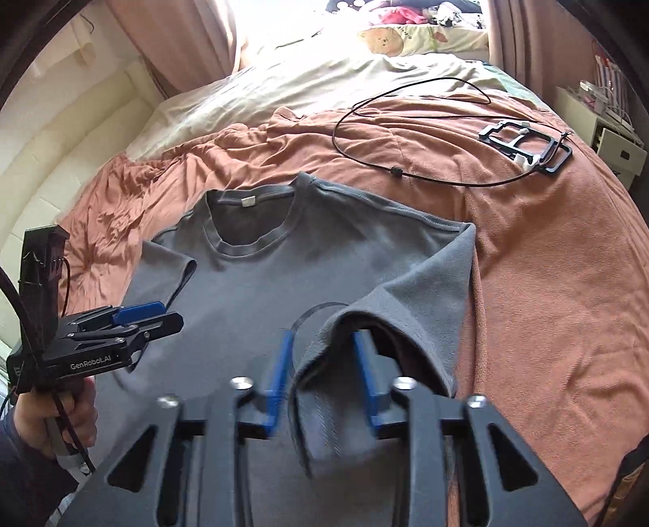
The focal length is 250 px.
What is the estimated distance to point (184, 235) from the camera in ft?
1.373

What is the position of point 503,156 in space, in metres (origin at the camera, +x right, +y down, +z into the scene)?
(0.256, -0.164, 0.263)

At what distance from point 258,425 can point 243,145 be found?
1.989 ft

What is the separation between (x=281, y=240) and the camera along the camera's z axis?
0.344 m

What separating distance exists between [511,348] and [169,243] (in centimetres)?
54.3

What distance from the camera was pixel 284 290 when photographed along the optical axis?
0.302m

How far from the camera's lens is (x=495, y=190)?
0.257m

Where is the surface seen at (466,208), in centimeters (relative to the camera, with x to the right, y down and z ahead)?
(17.8, -8.0, 26.9)

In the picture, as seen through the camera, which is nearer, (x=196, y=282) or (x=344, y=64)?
(x=196, y=282)

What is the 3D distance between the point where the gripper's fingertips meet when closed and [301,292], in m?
0.167

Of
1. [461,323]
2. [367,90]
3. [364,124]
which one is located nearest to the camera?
[461,323]

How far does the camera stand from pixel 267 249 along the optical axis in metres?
0.346

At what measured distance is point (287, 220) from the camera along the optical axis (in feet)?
1.141

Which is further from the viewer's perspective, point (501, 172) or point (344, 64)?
point (344, 64)

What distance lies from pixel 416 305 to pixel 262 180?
0.317 meters

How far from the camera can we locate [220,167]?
1.597 feet

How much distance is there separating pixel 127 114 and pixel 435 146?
1.692 metres

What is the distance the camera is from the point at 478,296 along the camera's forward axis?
0.216 meters

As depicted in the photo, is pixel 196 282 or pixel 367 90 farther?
pixel 367 90

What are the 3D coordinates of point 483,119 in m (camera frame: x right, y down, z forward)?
(0.307, -0.290, 0.343)

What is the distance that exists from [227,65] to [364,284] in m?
1.418

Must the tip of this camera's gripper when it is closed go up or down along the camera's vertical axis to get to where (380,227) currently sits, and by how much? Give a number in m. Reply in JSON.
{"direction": "up", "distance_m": 0.092}

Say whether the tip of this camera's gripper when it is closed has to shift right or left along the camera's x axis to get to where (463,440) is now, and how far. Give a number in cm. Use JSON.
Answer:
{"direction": "right", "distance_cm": 4.2}

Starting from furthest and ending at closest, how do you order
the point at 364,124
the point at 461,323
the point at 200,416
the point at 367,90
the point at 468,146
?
1. the point at 367,90
2. the point at 364,124
3. the point at 468,146
4. the point at 461,323
5. the point at 200,416

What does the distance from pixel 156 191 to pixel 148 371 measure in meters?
0.539

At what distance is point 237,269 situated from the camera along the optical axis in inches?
13.52

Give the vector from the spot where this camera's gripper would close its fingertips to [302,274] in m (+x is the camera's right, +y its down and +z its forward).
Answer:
(-0.022, -0.035, 0.179)
